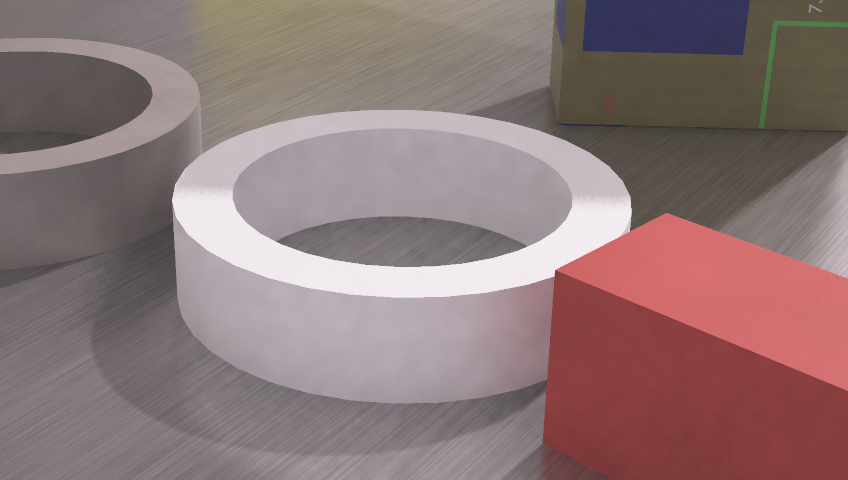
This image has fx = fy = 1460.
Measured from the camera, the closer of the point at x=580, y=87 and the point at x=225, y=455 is the point at x=225, y=455.
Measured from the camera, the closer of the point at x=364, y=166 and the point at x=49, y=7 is the point at x=364, y=166.
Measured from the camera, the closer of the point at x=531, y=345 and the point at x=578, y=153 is the point at x=531, y=345.
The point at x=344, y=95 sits 451 mm from the camera.
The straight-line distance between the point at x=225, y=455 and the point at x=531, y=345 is 65 mm.
